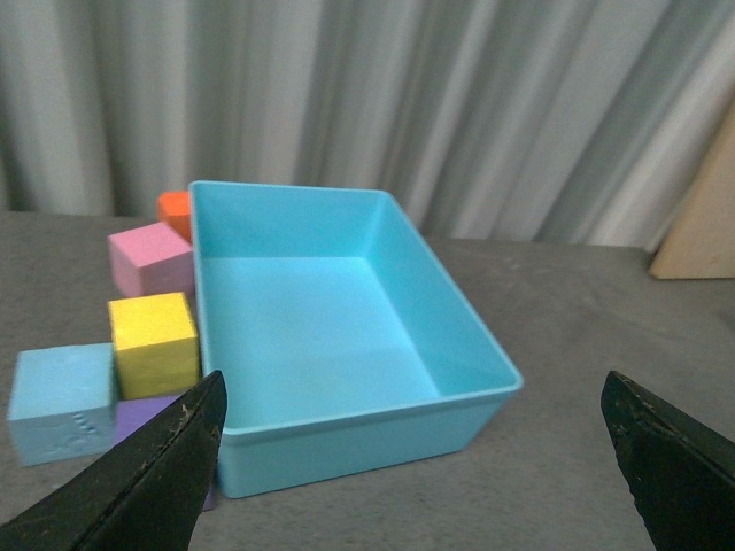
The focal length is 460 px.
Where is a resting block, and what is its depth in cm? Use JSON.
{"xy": [64, 390], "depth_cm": 32.4}
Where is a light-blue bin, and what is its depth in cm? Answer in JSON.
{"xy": [358, 362], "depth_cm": 48.9}
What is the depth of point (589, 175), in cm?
79.9
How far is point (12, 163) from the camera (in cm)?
54.5
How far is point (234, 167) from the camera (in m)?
0.664
